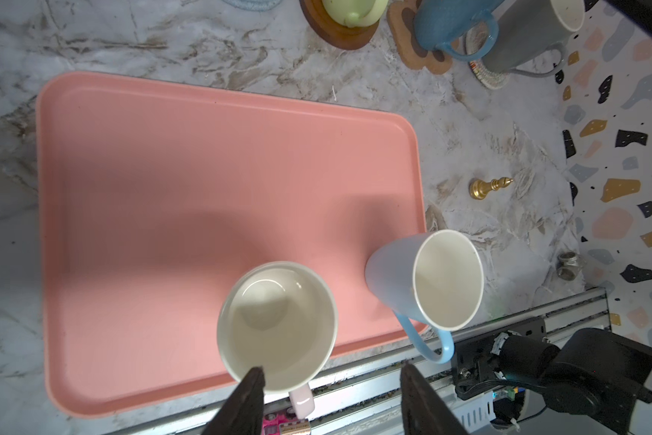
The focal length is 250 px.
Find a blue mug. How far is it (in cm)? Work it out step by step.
Pixel: (445, 19)
Edges: (414, 30), (498, 30)
Size in the image = 498 - 414 = 84 px
Real size: about 10.8 cm
Depth = focal length * real size / size in the image = 250 * 10.8 / 84 = 32.1 cm
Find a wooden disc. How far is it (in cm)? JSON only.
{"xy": [347, 38], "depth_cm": 31.7}
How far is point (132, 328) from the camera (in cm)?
22.3
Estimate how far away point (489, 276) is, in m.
0.392
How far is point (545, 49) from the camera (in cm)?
35.8
